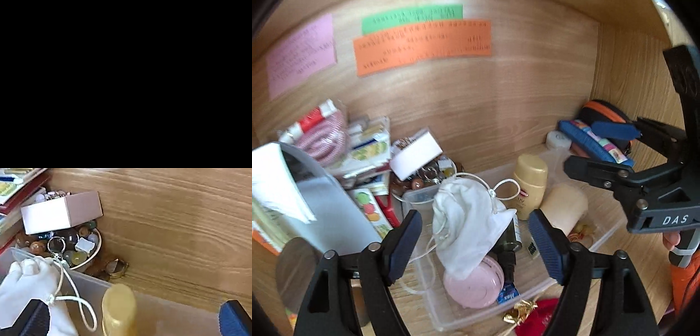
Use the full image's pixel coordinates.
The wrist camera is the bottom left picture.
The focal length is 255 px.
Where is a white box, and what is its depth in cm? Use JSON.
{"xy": [61, 212], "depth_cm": 25.9}
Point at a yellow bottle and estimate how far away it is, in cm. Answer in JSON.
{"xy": [118, 327], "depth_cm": 16.3}
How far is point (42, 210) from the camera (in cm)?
26.8
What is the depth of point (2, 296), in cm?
18.2
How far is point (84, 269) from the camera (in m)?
0.29
